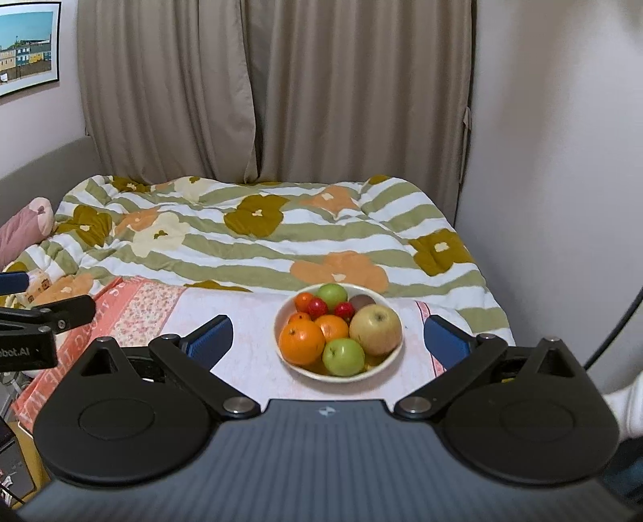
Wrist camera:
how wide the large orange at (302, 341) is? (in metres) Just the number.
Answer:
0.060
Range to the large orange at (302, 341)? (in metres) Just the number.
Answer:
0.365
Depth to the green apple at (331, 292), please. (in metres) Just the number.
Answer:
0.474
